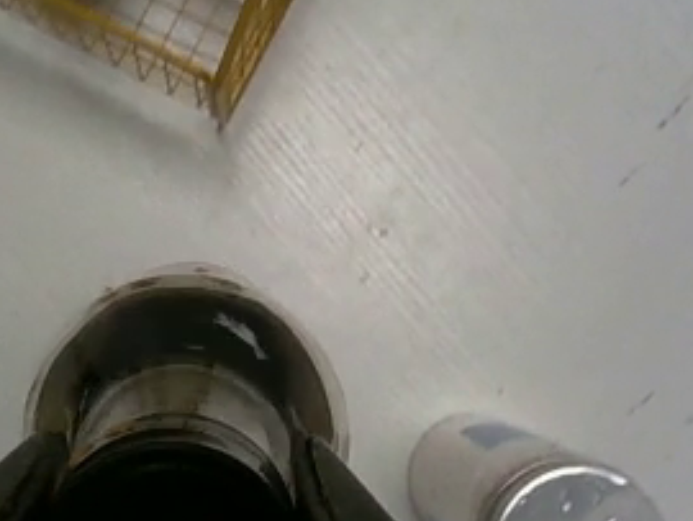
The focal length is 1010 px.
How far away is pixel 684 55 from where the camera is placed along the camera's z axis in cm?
49.3

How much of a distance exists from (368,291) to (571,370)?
0.333ft

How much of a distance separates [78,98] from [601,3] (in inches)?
9.67

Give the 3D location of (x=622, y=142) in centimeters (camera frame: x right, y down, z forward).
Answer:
(12.6, -5.3, 48.8)

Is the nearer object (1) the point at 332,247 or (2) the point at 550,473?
(2) the point at 550,473

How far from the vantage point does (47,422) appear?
184mm

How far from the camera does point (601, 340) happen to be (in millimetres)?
483

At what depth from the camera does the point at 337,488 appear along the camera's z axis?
118 millimetres

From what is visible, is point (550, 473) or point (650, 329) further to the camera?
point (650, 329)

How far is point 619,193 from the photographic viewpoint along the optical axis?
0.487 m

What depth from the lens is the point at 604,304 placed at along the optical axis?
1.587 feet

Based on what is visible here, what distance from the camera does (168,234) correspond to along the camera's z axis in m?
0.464

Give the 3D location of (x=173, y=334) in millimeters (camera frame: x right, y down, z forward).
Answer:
(-33, 14, 187)

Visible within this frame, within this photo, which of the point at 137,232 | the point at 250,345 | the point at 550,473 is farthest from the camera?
the point at 137,232

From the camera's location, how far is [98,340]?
19.0 cm

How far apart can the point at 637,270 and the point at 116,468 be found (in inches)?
15.91

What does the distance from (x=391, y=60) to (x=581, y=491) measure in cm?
23.1

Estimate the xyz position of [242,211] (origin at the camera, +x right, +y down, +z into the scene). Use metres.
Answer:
(-0.049, -0.022, 0.468)

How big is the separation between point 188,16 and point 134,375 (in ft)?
1.087

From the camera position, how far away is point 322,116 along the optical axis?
1.555 ft

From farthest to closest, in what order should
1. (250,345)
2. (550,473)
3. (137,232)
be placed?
(137,232) > (550,473) > (250,345)

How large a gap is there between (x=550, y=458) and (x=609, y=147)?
0.195m
